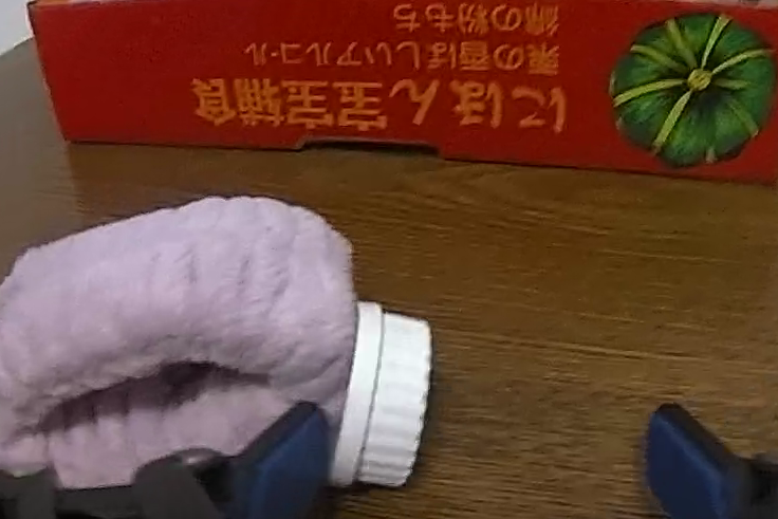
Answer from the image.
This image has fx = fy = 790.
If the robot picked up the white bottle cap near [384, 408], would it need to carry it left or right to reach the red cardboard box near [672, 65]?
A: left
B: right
B
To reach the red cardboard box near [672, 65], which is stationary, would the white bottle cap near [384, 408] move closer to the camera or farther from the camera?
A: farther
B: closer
A
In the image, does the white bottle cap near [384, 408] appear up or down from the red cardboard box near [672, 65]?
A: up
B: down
B
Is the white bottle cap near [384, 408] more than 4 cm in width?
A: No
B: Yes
A
